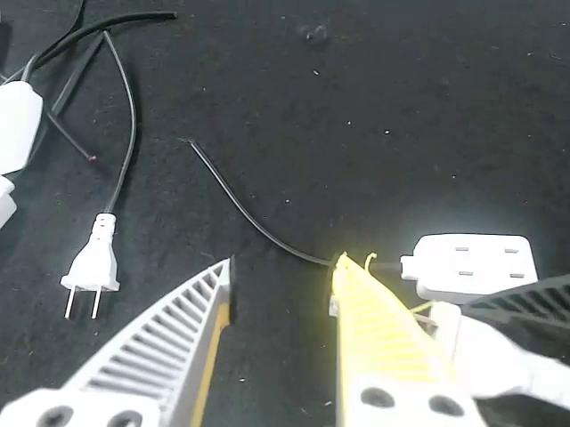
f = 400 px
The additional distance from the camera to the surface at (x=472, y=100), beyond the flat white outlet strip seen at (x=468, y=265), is 7.1 cm.
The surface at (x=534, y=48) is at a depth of 27.8 cm.
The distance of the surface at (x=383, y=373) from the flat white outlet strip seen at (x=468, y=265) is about 12.6 cm.
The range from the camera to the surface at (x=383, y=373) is 8.0 cm.
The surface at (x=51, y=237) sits 21.4 cm from the camera.
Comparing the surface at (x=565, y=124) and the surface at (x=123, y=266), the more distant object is the surface at (x=565, y=124).
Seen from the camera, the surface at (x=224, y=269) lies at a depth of 11.6 cm.
